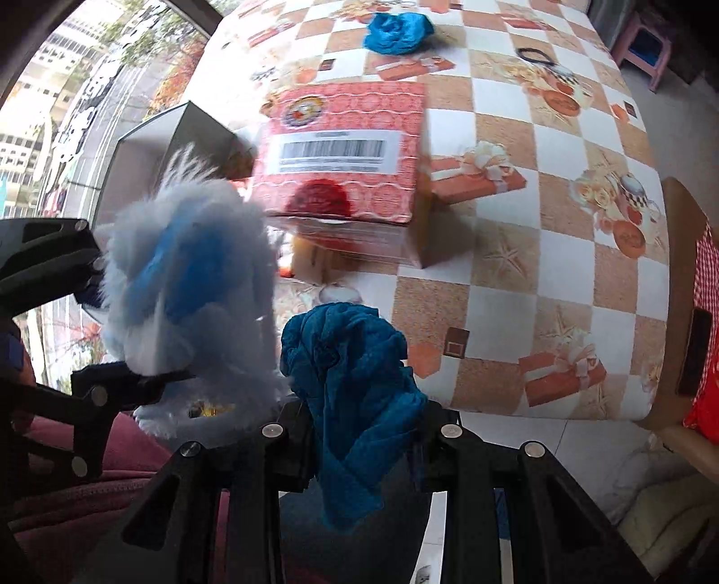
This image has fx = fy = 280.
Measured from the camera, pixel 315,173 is 10.6 centimetres away.
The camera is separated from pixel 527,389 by 21.2 centimetres.
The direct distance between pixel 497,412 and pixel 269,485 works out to 22.6 centimetres.
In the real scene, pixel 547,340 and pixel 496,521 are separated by 21.7 centimetres, point to point.
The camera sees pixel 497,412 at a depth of 22.0 centimetres.
